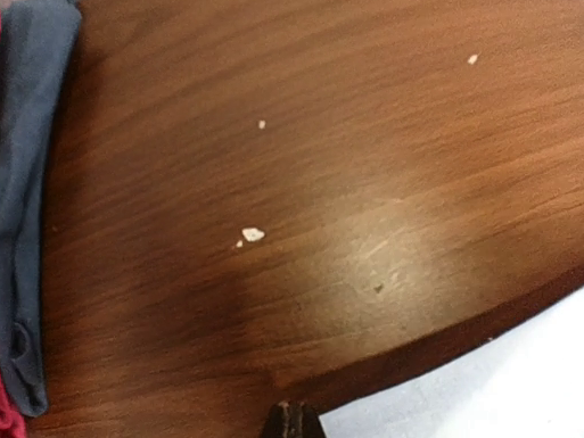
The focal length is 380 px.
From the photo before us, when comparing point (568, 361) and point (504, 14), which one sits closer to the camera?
point (568, 361)

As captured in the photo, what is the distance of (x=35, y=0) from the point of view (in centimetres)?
15.4

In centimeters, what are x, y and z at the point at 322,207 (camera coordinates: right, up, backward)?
(1.2, 0.5, -15.5)

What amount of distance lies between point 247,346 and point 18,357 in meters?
0.100

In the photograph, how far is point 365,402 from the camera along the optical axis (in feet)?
0.429

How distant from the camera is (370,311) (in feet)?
0.484

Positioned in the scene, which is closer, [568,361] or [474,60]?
[568,361]

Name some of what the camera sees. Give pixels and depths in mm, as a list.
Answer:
- folded dark blue cloth (17,188): 135 mm

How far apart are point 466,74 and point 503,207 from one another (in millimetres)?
67

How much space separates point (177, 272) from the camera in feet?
0.497

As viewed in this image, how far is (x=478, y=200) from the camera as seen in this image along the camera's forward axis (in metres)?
0.155

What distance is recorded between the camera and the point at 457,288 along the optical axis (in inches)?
5.84

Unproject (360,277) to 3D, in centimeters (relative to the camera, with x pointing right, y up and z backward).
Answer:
(2.7, -2.3, -15.0)

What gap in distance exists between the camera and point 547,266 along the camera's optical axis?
14.9cm

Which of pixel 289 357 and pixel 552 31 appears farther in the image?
pixel 552 31

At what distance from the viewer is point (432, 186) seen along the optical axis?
0.156 metres

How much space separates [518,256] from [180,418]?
0.162 metres

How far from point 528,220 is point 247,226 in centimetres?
12.6
